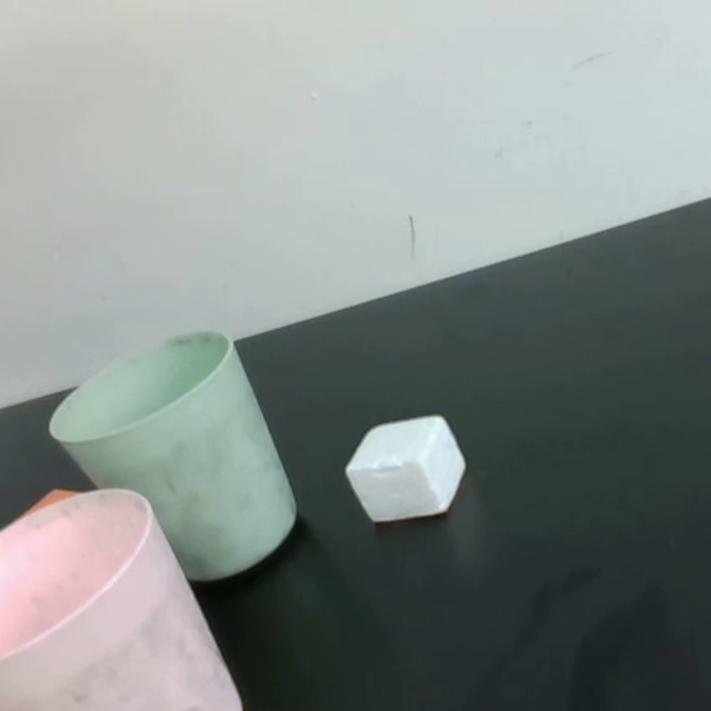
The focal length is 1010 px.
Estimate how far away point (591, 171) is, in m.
0.58
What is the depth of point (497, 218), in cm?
60.2
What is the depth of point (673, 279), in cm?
48.5
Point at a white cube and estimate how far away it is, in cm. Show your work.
Position in the image: (408, 468)
Endpoints: (350, 479), (462, 461)
Apparent size = sqrt((462 - 350)**2 + (479 - 461)**2) = 113 px
True size ~ 4.6 cm
Depth = focal length * true size / apparent size = 1010 * 4.6 / 113 = 41.1 cm
